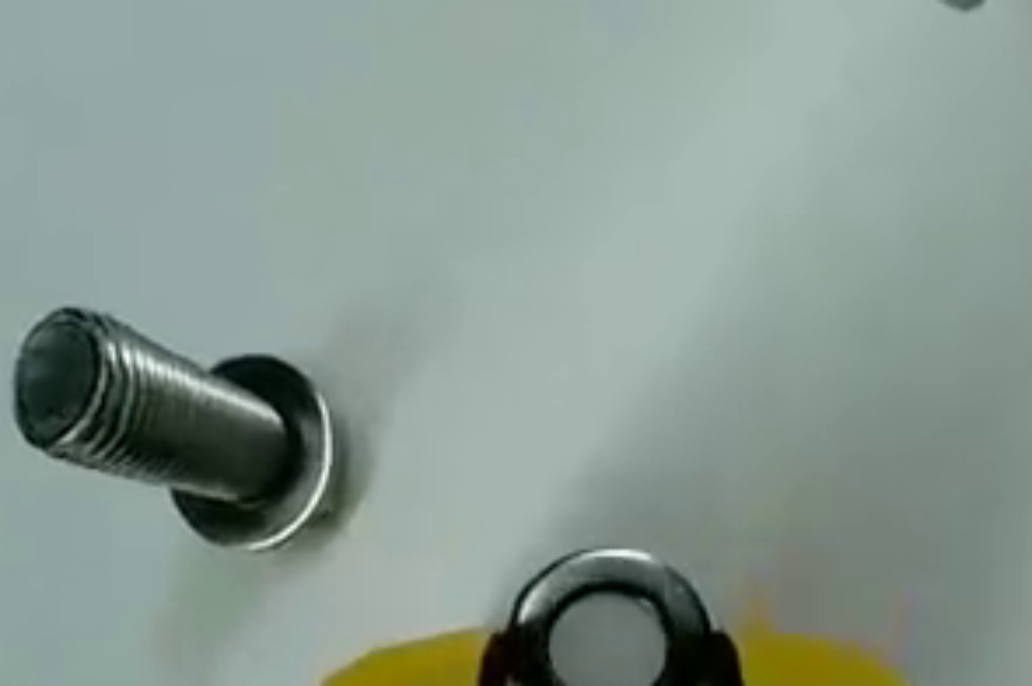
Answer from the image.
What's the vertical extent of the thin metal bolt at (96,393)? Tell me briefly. As it sits, the thin metal bolt at (96,393) is 6.8cm tall.
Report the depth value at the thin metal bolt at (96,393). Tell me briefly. From the lens, the thin metal bolt at (96,393) is about 7.2cm away.
